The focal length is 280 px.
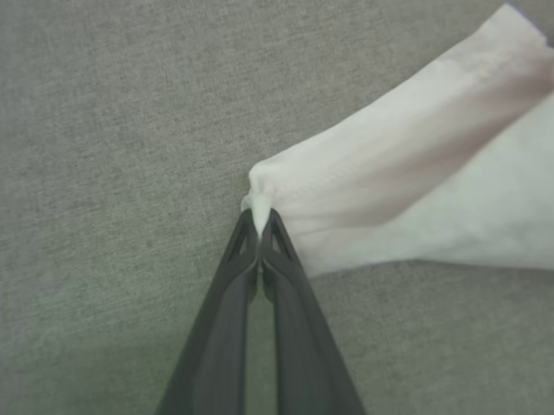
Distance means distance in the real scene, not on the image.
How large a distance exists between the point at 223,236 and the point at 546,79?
0.135 metres

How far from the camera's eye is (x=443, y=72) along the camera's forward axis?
4.24 inches

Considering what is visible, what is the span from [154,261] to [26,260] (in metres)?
0.046

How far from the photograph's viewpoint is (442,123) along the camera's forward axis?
10.5 centimetres

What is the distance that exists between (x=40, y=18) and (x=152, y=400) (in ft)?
0.501

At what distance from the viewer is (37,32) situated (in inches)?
3.89

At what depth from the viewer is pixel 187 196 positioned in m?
0.096

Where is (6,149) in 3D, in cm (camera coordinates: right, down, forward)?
(-10.1, -2.2, 9.3)

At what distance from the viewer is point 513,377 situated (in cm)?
10.2

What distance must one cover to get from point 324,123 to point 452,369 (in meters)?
0.095

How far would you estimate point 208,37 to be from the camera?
103mm

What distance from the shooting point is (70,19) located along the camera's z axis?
0.100 meters

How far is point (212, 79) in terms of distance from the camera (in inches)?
3.97

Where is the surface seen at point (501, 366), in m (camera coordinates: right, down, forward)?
(0.077, 0.055, 0.102)

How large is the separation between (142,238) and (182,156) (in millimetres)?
32

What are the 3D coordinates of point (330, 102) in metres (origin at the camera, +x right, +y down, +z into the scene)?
(0.019, -0.038, 0.103)

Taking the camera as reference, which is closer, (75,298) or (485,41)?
(75,298)

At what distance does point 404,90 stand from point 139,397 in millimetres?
142

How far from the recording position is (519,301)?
0.103m
